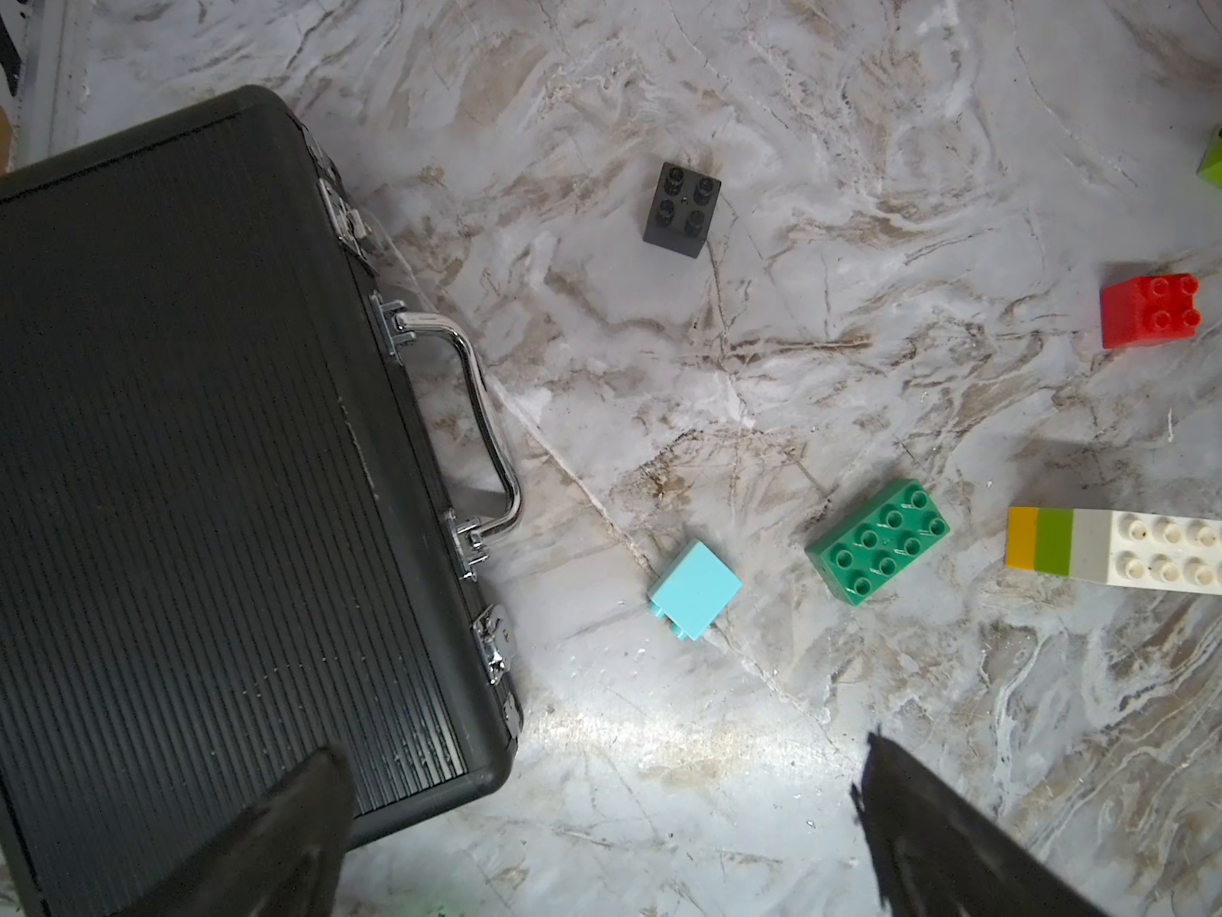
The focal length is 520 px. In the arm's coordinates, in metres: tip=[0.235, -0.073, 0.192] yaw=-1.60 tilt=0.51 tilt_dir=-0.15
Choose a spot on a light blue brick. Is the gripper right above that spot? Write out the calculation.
Light blue brick: at (698, 587)
Spot straight below the gripper: (583, 589)
Offset right in the image ≈ 0.059 m
Offset up in the image ≈ 0.003 m
Image right, in the arm's axes = (cos(yaw), sin(yaw)) = (cos(-1.60), sin(-1.60)) = (-0.029, -1.000)
Image up, in the arm's axes = (-sin(yaw), cos(yaw)) = (1.000, -0.029)
Move = offset right × image right + offset up × image up = 0.059 × (-0.029, -1.000) + 0.003 × (1.000, -0.029) = (0.001, -0.059) m
Target = tip + move = (0.235, -0.073) + (0.001, -0.059) = (0.236, -0.132) m
Distance to move = √(0.001² + (-0.059)²) = 0.059 m
Lined up (within 0.02 m)? 0.059 ≥ 0.02, so no
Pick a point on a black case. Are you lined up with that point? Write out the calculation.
Black case: at (189, 552)
Spot straight below the gripper: (583, 589)
Offset right in the image ≈ -0.162 m
Offset up in the image ≈ 0.027 m
Image right, in the arm's axes = (cos(yaw), sin(yaw)) = (cos(-1.60), sin(-1.60)) = (-0.029, -1.000)
Image up, in the arm's axes = (-sin(yaw), cos(yaw)) = (1.000, -0.029)
Move = offset right × image right + offset up × image up = -0.162 × (-0.029, -1.000) + 0.027 × (1.000, -0.029) = (0.032, 0.161) m
Target = tip + move = (0.235, -0.073) + (0.032, 0.161) = (0.267, 0.088) m
Distance to move = √(0.032² + 0.161²) = 0.164 m
Lined up (within 0.02 m)? 0.164 ≥ 0.02, so no
